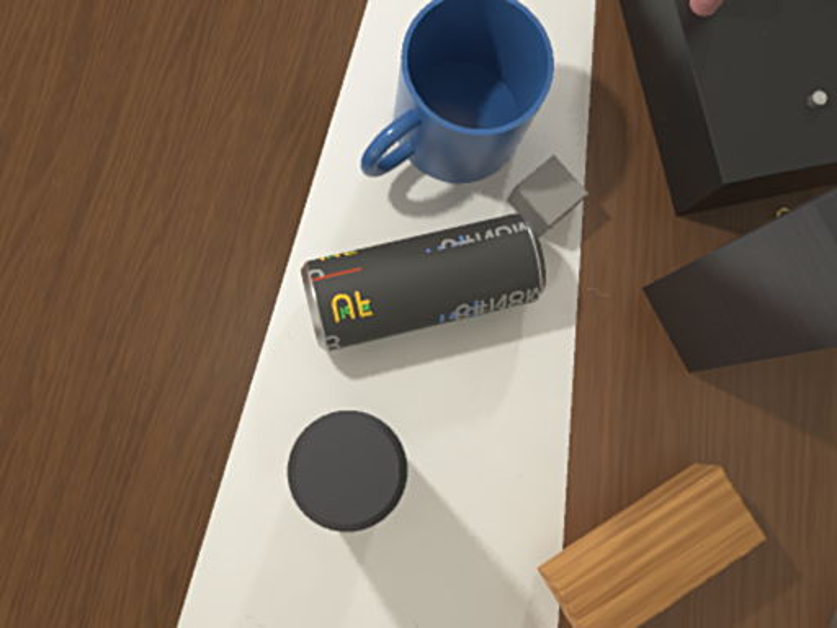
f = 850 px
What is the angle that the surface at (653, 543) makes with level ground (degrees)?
0
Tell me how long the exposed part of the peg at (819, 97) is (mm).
6
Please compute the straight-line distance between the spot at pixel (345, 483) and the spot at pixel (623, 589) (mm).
187
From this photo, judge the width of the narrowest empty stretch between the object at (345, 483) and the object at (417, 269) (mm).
37
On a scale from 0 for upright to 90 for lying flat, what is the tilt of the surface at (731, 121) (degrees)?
90
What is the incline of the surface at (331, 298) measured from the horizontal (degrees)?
3
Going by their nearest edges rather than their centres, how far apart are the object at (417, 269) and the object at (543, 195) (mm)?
8
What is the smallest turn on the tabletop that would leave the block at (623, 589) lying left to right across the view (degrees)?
32
